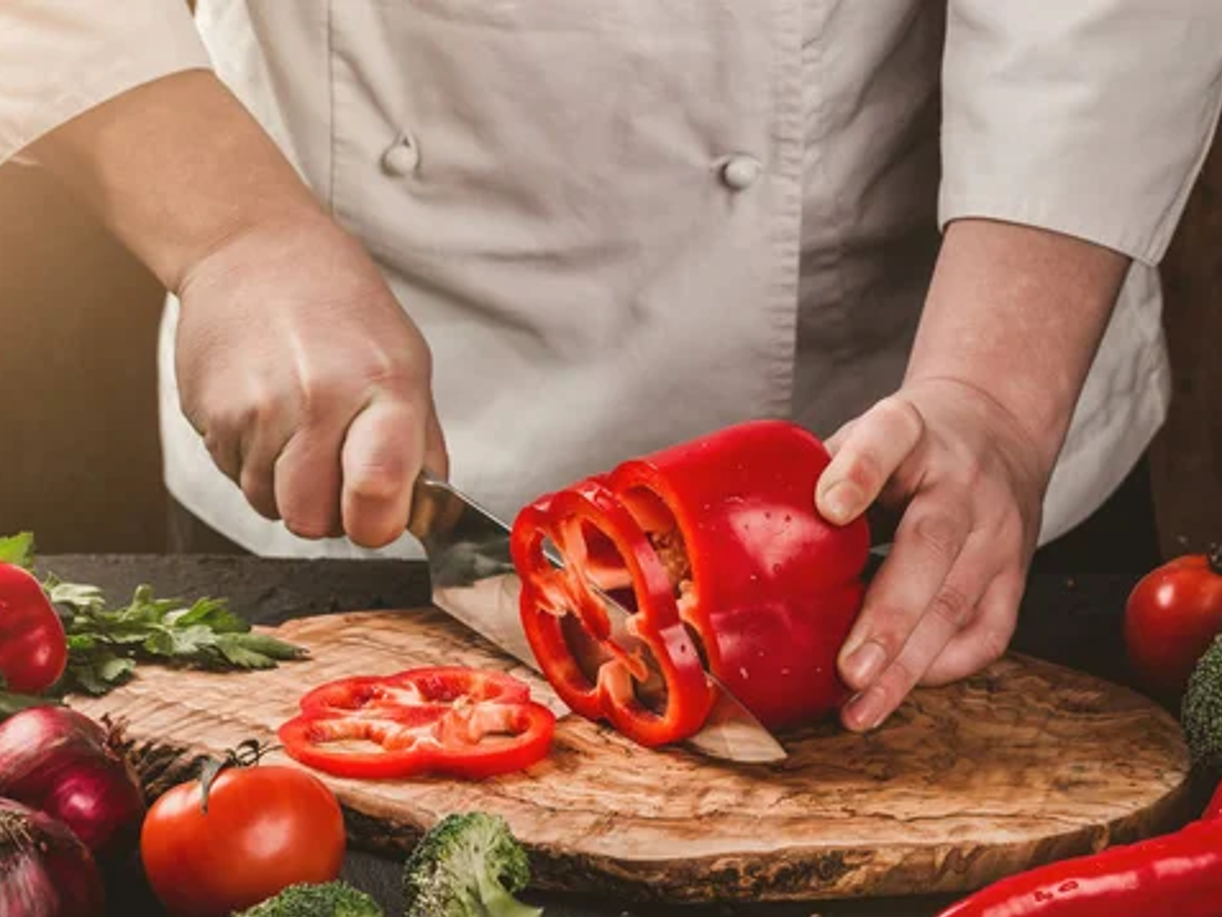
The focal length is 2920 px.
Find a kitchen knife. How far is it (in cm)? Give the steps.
Position in the image: (498, 610)
Edges: (411, 521), (769, 762)
Size in pixels = √((769 - 411)² + (762 - 521)²) = 432 px
Physical size ≈ 17.6 cm
Distance = focal length · physical size / size in pixels = 2920 · 17.6 / 432 = 119.0 cm
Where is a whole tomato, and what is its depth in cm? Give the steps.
Position in the image: (239, 841)
Edges: (144, 869), (339, 808)
Size in pixels = √((339 - 144)² + (869 - 808)²) = 204 px
Physical size ≈ 6.8 cm
Distance = focal length · physical size / size in pixels = 2920 · 6.8 / 204 = 97.3 cm
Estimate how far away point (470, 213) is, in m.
1.263
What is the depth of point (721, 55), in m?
1.229
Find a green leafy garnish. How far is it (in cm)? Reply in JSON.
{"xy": [142, 628], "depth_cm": 118.0}
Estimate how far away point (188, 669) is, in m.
1.163
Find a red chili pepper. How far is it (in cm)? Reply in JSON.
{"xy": [1172, 874], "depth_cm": 96.2}
